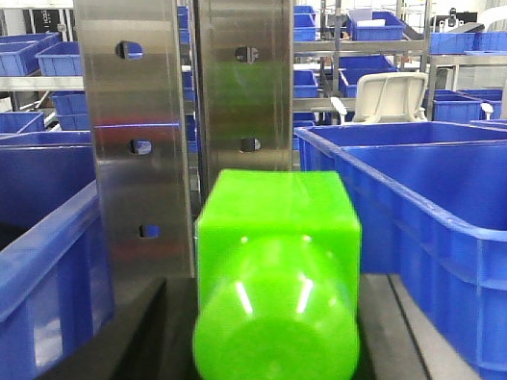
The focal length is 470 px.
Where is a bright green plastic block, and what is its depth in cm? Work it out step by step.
Location: (275, 340)
Opposite edges: (199, 296), (356, 299)
Apparent size = √((356 − 199)² + (299 − 296)²) = 157 px
True size ≈ 2.9 cm
Depth = focal length × true size ÷ apparent size = 470 × 2.9 ÷ 157 = 8.7 cm
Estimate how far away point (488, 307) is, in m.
0.25
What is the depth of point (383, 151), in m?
0.65
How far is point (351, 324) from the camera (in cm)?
8.4
